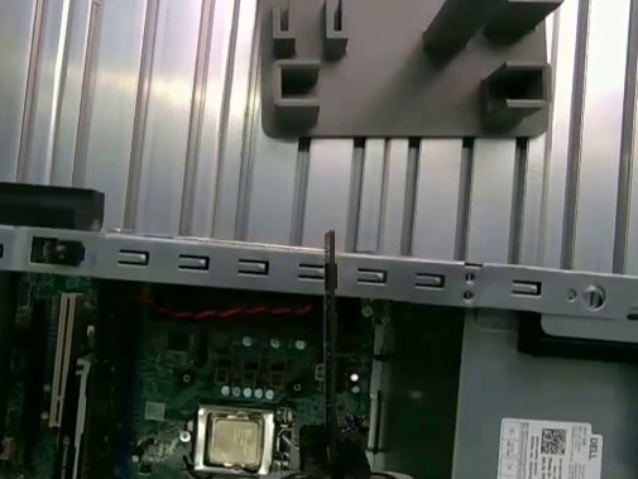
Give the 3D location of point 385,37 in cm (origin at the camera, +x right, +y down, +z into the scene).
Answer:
(4.8, -14.5, 36.0)

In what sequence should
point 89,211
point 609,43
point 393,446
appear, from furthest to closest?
1. point 609,43
2. point 393,446
3. point 89,211

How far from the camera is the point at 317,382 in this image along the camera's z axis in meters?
0.34

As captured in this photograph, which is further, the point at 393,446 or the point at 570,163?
the point at 570,163

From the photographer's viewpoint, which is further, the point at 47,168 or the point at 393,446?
the point at 47,168

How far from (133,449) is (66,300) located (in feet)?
0.36

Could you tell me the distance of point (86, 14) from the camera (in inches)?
13.81

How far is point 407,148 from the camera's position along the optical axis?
0.36 meters

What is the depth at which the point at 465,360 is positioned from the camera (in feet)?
0.67

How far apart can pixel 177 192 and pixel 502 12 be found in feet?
0.83

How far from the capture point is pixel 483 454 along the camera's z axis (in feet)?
0.67

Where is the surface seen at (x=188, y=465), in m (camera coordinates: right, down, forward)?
(-0.088, 0.152, 0.332)

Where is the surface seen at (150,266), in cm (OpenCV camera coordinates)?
(-6.2, 1.0, 18.2)

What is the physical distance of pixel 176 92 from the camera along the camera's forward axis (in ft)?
1.16

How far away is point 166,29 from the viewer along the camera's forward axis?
355 millimetres

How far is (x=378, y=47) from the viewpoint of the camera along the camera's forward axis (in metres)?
0.36

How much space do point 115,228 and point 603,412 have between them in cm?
30.5

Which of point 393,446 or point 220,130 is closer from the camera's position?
point 393,446

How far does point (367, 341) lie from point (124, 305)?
161 millimetres

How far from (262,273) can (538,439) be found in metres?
0.13

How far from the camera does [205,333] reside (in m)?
0.34

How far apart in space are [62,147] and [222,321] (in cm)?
16.9

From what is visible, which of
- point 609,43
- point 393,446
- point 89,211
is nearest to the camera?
point 89,211
